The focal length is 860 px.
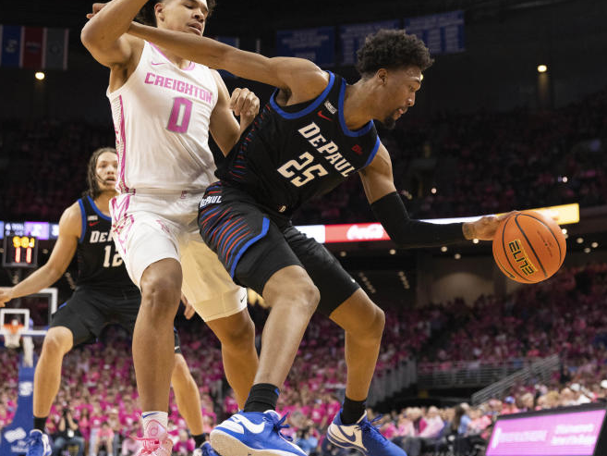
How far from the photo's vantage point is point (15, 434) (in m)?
11.8

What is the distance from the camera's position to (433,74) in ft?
88.7

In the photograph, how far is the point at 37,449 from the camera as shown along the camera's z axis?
515 centimetres

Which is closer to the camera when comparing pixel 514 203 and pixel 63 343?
pixel 63 343

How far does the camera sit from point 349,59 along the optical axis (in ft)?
73.1

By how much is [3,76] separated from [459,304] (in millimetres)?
15696

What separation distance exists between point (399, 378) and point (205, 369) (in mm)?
4738

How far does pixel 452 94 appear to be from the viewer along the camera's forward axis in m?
26.9

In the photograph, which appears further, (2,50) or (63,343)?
(2,50)

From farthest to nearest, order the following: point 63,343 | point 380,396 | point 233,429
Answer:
1. point 380,396
2. point 63,343
3. point 233,429

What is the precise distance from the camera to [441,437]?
1444 cm

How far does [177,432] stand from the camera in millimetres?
15346

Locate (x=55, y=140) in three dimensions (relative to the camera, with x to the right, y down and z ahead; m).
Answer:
(-7.36, -2.61, 25.64)

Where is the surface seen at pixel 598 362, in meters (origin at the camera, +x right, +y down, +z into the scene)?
(6.27, 2.85, 18.09)

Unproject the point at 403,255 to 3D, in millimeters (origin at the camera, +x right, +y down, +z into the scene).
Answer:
(3157, 876, 27000)

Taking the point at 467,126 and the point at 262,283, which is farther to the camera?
the point at 467,126

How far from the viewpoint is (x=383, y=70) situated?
3365 mm

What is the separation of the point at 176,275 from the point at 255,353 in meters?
0.82

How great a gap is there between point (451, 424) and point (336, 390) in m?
4.69

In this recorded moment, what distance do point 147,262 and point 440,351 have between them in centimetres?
1923

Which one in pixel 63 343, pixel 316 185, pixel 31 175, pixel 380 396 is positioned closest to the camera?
pixel 316 185

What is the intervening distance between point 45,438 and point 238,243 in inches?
110

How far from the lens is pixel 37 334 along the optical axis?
38.8 ft
